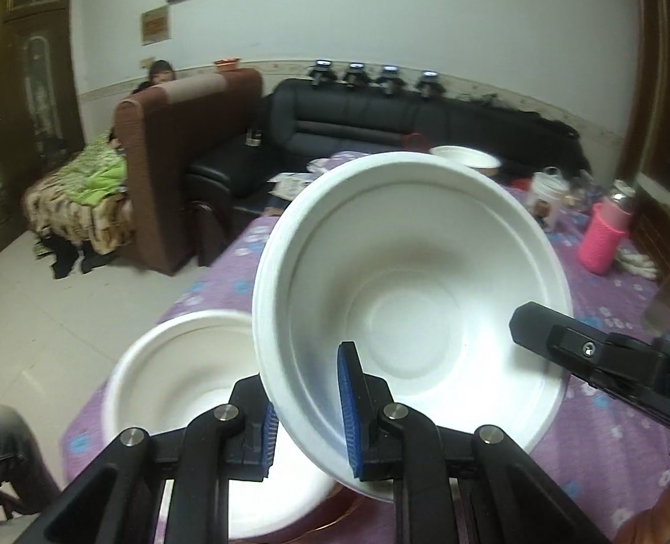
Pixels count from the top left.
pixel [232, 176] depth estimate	1.22 m
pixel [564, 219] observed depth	0.61 m
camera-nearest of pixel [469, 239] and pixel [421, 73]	pixel [469, 239]
